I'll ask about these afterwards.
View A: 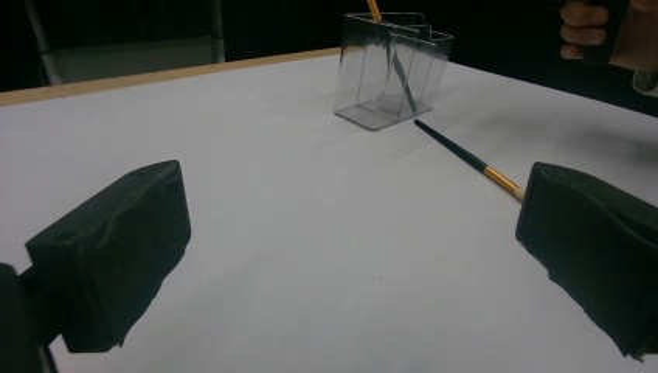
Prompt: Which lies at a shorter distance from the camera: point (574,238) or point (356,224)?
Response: Point (574,238)

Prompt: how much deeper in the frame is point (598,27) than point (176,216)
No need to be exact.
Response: 254 millimetres

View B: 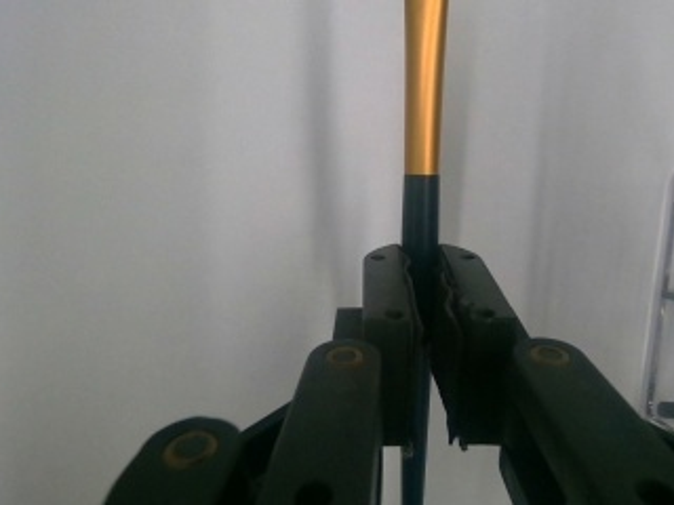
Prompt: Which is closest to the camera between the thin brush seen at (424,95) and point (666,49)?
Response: The thin brush seen at (424,95)

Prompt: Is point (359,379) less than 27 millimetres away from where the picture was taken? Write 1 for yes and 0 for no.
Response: 0

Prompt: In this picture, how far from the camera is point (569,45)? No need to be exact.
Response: 136 millimetres

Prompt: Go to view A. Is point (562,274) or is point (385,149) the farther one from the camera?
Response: Point (385,149)

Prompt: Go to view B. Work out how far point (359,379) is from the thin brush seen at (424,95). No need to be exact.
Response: 50 millimetres

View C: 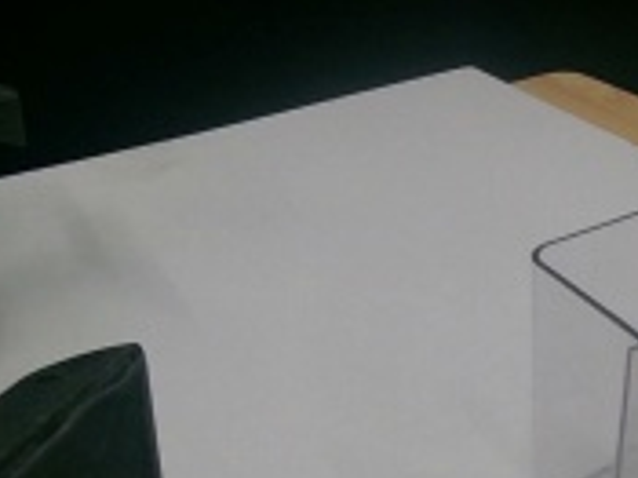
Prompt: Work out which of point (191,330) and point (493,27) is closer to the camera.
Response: Point (191,330)

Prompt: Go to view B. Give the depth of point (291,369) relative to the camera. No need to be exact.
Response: 149 millimetres

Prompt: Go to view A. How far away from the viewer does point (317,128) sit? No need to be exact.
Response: 343 millimetres

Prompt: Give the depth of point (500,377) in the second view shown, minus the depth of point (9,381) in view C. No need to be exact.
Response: -295 millimetres

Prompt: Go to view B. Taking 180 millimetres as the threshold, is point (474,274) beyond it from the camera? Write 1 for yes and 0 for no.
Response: 0

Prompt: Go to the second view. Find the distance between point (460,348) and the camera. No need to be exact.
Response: 73 millimetres

